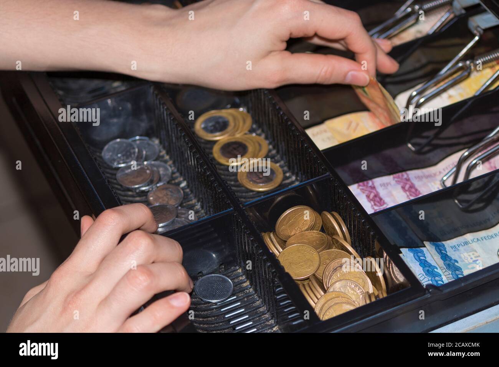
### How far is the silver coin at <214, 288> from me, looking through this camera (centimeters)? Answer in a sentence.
It's 54.2 centimetres away.

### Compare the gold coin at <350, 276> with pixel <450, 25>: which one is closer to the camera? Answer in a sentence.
The gold coin at <350, 276> is closest.

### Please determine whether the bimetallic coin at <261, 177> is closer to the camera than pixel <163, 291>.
No.

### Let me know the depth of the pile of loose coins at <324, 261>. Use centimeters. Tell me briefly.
54.1 centimetres from the camera.

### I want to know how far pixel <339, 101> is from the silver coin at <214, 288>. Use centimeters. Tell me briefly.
Around 18.6 centimetres.

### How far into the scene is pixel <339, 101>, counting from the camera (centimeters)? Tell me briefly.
Roughly 65.9 centimetres from the viewpoint.

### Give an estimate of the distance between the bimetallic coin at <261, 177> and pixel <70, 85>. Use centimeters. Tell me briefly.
Estimated: 16.0 centimetres.

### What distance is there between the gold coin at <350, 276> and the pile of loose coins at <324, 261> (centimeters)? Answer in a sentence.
It comes to 2.1 centimetres.

